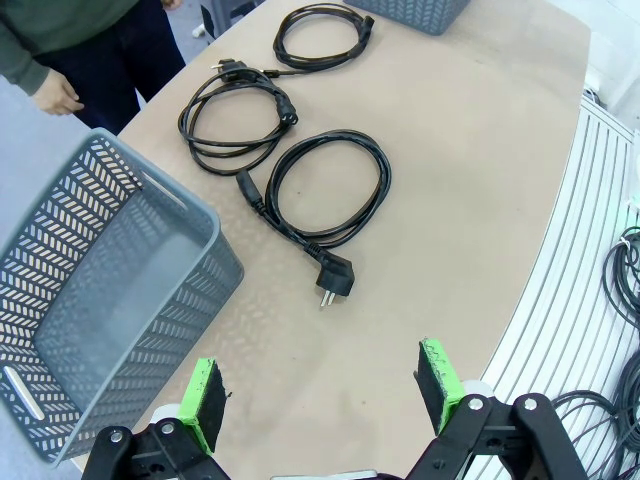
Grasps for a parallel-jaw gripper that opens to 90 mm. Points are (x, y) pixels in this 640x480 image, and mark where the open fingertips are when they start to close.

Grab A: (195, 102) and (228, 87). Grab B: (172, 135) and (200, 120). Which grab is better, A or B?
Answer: B

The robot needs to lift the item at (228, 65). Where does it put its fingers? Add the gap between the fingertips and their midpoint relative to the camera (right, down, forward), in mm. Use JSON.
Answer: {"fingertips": [[259, 99], [286, 88]], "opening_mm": 41, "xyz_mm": [-65, -212, 475]}

